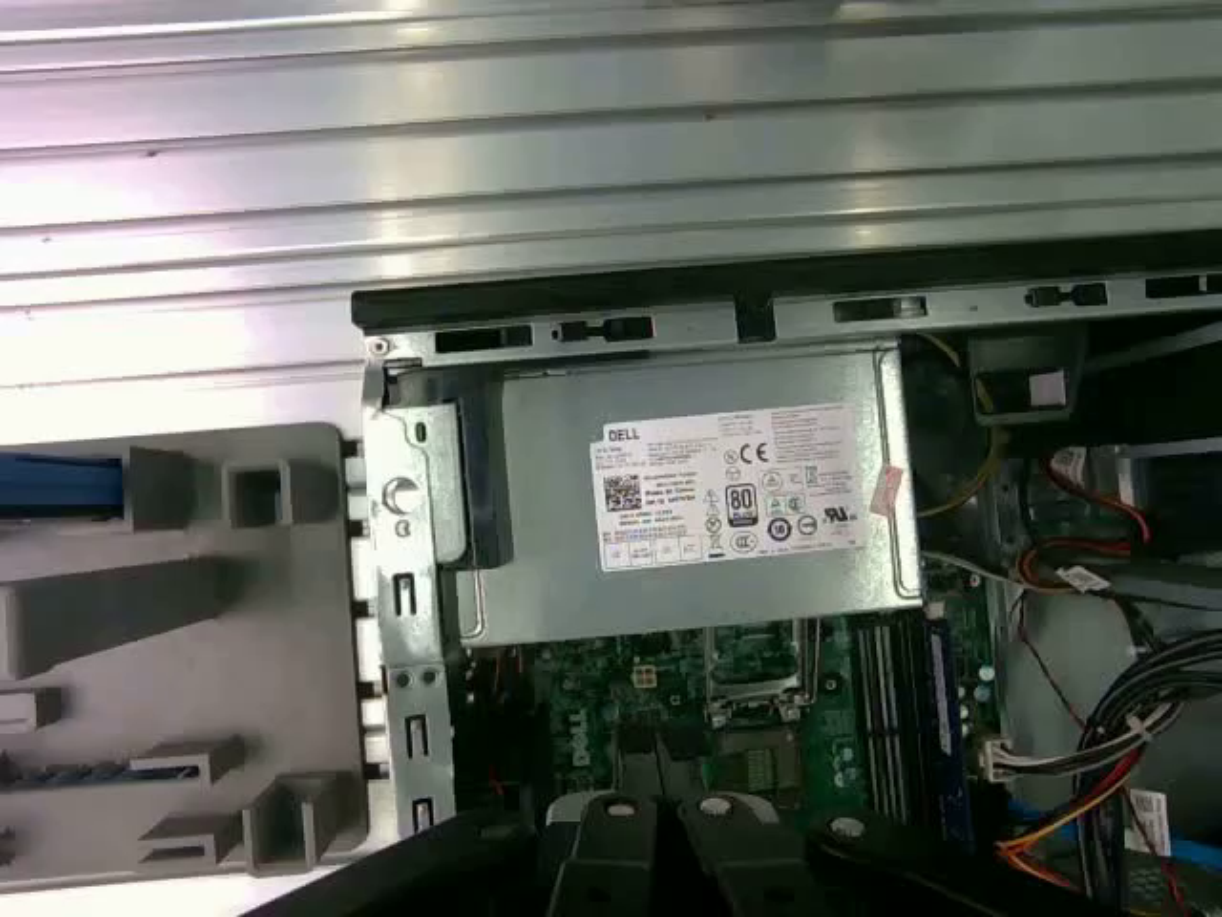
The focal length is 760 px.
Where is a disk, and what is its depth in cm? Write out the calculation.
Location: (58, 488)
Edges: (62, 457), (62, 516)
Size in pixels = 516 - 457 = 59 px
Actual size ≈ 2.3 cm
Distance = focal length * actual size / size in pixels = 760 * 2.3 / 59 = 29.6 cm
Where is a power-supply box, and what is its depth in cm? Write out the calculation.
Location: (707, 488)
Edges: (509, 506), (903, 472)
Size in pixels = sqrt((903 - 509)^2 + (506 - 472)^2) = 395 px
Actual size ≈ 11.6 cm
Distance = focal length * actual size / size in pixels = 760 * 11.6 / 395 = 22.3 cm
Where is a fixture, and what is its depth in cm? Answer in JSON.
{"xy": [193, 633], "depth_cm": 36.2}
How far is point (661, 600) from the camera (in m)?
0.219
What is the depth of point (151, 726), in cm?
36.0
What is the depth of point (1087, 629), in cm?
37.7
